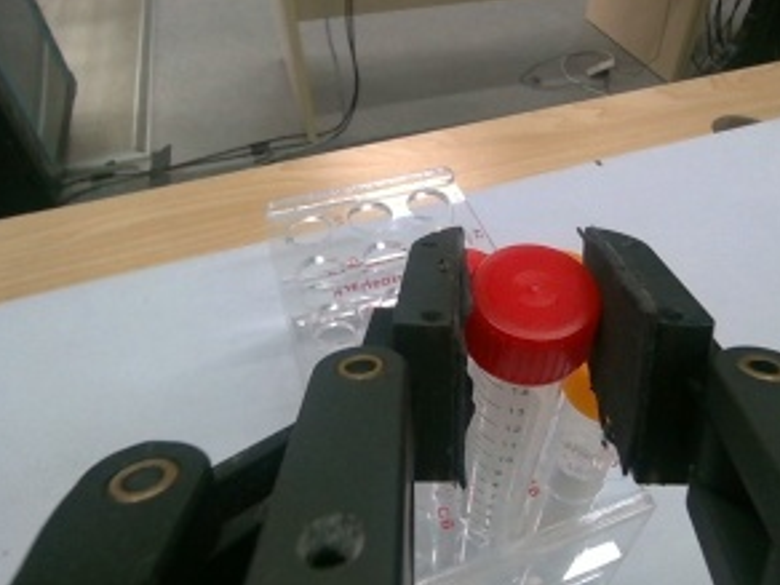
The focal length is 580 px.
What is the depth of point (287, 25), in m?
1.387
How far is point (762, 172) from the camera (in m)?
0.374
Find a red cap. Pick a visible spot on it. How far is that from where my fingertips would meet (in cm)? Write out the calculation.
Where the fingertips would meet: at (515, 280), depth ≈ 11.2 cm
Red cap: at (532, 319), depth ≈ 9.5 cm
Ahead = object depth - fingertip depth = 9.5 - 11.2 = -1.7 cm
Right of the fingertips ≈ 0.1 cm
Down from the fingertips ≈ 0.6 cm
Total distance = sqrt(ahead^2 + right^2 + down^2) = sqrt((-1.7)^2 + 0.1^2 + 0.6^2) = 1.8 cm
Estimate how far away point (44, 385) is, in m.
0.251
